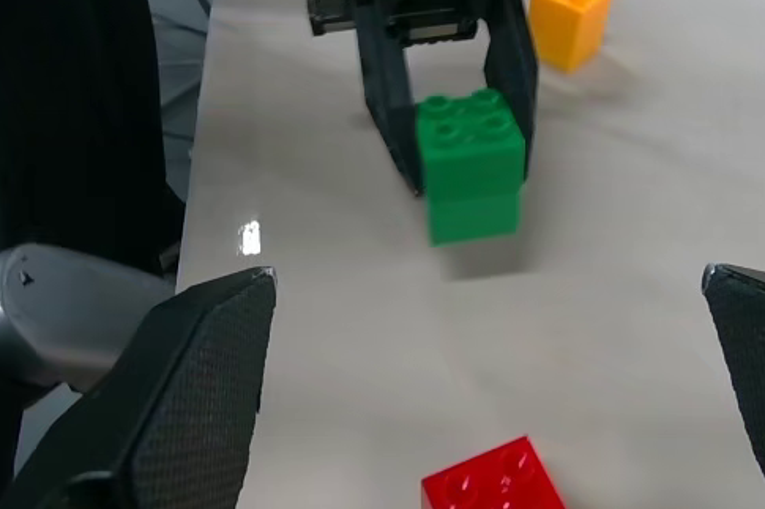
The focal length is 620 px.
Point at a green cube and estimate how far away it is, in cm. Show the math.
Pixel: (469, 136)
Edges: (465, 98), (484, 237)
Apparent size = √((484 − 465)² + (237 − 98)²) = 140 px
Physical size ≈ 4.5 cm
Distance = focal length × physical size / apparent size = 620 × 4.5 / 140 = 19.9 cm
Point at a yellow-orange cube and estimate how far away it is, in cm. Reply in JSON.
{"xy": [571, 2], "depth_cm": 29.5}
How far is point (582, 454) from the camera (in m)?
0.182
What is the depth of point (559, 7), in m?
0.296
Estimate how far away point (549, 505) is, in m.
0.148
